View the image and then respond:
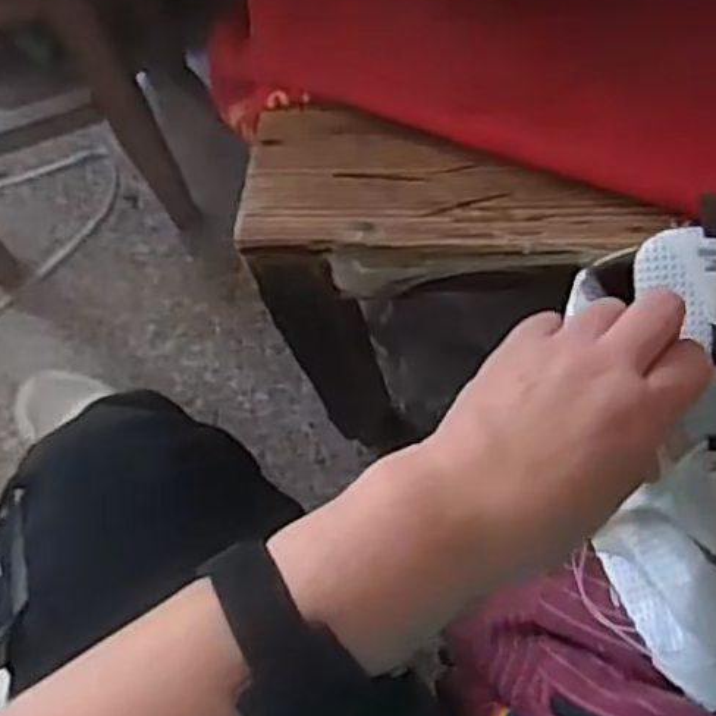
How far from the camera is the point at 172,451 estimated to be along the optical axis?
53.0 centimetres

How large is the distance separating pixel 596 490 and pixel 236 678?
14.1cm

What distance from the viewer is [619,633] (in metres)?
0.44

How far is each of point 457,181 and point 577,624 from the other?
246 millimetres

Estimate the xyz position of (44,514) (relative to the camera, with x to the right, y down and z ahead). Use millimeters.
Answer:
(-141, 70, 465)

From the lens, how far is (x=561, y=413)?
33.7cm

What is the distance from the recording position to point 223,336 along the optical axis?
3.234 feet

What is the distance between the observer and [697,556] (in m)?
0.41

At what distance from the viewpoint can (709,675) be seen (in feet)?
1.32

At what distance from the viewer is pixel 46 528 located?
0.46 metres

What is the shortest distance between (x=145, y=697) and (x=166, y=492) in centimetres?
22.1

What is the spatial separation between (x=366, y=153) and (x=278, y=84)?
0.254 feet

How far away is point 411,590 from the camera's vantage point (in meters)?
0.32

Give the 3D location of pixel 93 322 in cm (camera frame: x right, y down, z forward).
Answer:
(-26.7, -4.2, 101.0)

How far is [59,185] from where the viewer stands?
1085 mm

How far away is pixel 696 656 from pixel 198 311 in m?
0.69

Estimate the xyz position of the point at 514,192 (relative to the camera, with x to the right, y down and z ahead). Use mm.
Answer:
(89, -93, 493)

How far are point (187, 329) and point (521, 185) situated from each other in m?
0.57
